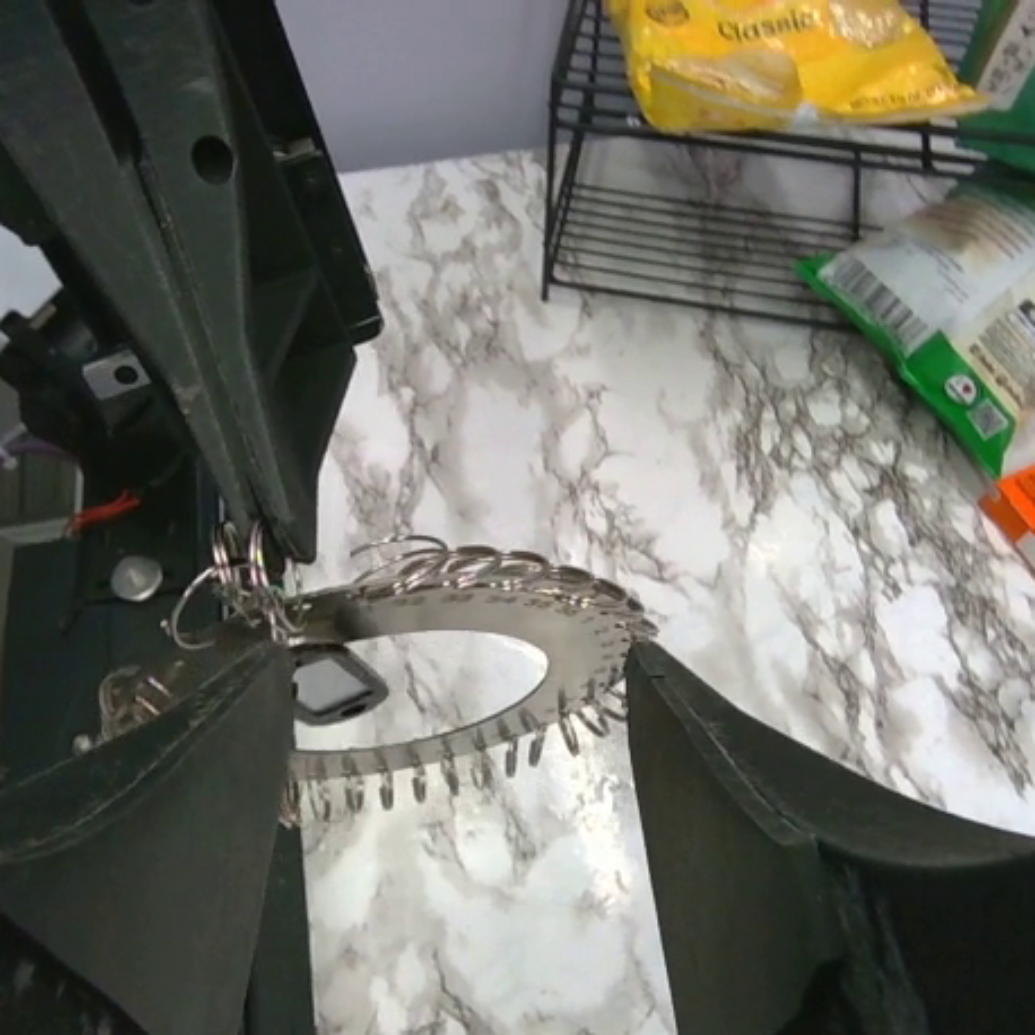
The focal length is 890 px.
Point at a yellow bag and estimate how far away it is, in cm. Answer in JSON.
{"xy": [719, 66], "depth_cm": 47.1}
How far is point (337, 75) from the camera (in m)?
0.66
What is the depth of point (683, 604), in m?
0.52
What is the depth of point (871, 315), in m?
0.56
